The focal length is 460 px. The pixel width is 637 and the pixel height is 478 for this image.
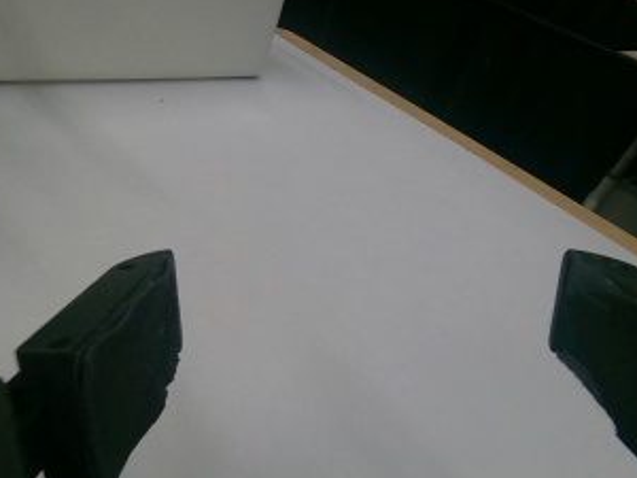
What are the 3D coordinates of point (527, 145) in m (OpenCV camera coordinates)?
(0.794, -0.354, 1.740)

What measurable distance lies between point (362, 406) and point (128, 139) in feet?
0.76

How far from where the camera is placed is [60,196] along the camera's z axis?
0.817 feet

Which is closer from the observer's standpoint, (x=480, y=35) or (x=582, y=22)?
(x=480, y=35)

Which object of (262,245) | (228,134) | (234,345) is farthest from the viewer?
(228,134)

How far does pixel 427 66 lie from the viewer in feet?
5.12

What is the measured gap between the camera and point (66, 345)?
6.2 centimetres

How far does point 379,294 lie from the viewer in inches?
10.36

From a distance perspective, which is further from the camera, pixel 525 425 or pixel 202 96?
pixel 202 96

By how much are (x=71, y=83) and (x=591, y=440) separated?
15.88 inches

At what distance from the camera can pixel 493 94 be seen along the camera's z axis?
1.58m

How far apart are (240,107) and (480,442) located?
12.52 inches

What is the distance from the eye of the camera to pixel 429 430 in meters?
0.20

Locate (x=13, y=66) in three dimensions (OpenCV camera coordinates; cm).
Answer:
(-20.6, -11.7, 31.4)

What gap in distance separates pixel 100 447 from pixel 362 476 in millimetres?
137

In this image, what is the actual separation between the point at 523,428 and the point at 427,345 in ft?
0.19

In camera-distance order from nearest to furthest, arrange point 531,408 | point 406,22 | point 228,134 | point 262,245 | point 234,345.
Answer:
point 234,345
point 531,408
point 262,245
point 228,134
point 406,22

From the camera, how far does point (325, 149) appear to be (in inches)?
15.28

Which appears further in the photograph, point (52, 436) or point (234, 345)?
point (234, 345)

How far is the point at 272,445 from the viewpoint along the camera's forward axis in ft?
0.58

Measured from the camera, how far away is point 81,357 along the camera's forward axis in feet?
0.20

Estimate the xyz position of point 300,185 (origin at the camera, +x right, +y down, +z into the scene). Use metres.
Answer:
(-0.013, -0.038, 0.329)

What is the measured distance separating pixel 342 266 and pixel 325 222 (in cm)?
4.2
